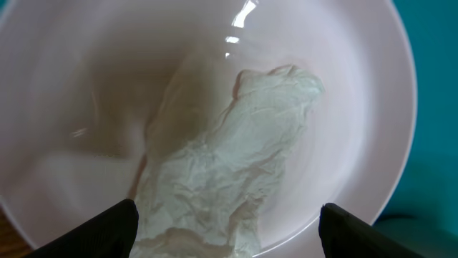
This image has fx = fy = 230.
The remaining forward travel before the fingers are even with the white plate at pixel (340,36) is 3.8 centimetres.
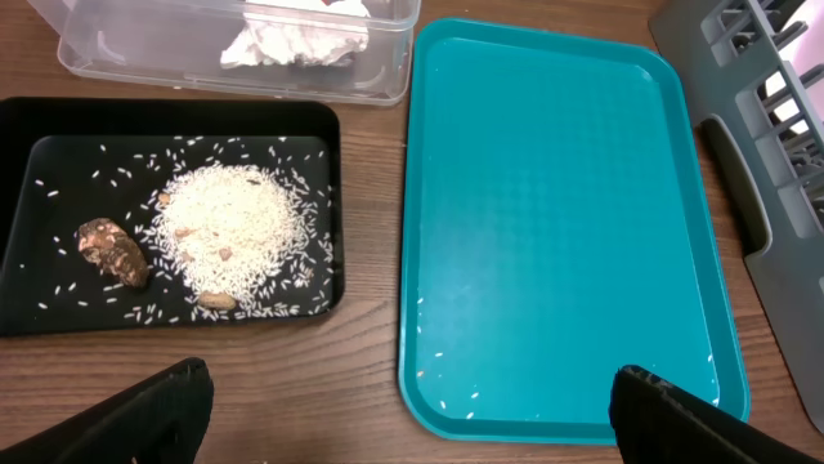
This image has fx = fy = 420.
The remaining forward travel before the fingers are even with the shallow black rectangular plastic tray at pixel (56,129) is 27.7 centimetres.
